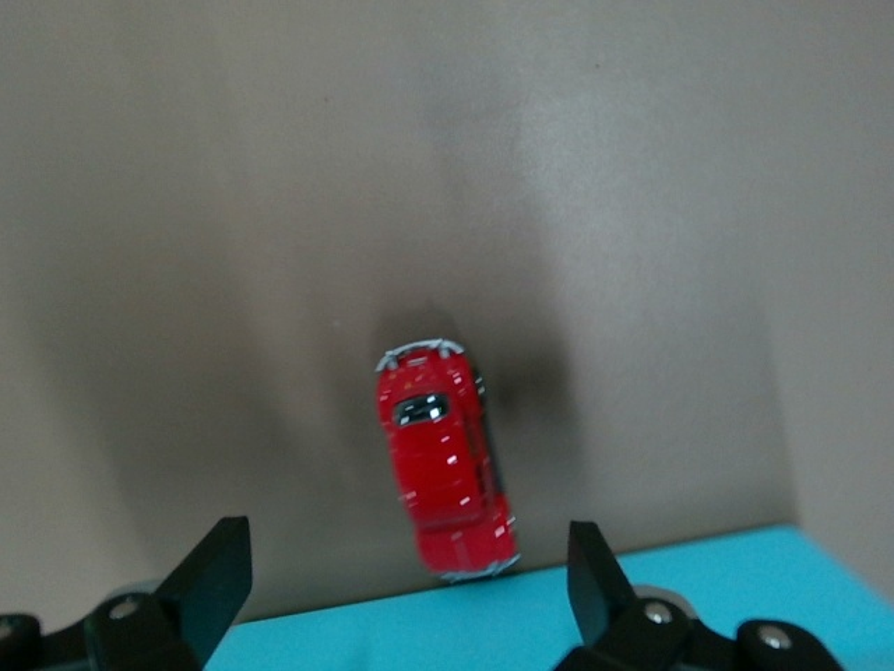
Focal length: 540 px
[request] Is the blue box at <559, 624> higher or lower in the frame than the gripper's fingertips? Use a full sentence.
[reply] The blue box at <559, 624> is lower in the frame.
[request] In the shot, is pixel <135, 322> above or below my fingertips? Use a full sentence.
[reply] Pixel <135, 322> appears above the fingertips in the shot.
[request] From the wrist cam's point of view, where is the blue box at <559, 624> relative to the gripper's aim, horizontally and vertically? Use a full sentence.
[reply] The gripper is lined up with the blue box at <559, 624> once it moves 5.7 centimeters to the right and 6.7 centimeters down.
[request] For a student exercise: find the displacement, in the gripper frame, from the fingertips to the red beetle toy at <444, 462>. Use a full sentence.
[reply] For the tool tip to get to the red beetle toy at <444, 462>, move it 0.9 centimeters to the right, 0.2 centimeters up and 5.9 centimeters forward.
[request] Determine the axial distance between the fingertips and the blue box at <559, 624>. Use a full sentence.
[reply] The forward offset of the blue box at <559, 624> from the gripper's fingertips along the tool axis is 5.4 centimeters.
